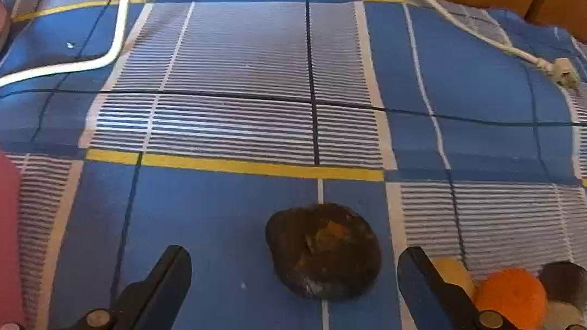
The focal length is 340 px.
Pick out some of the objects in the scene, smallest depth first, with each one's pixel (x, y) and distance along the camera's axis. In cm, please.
dark brown stone: [325, 251]; 12.6 cm
yellow ball: [451, 269]; 13.4 cm

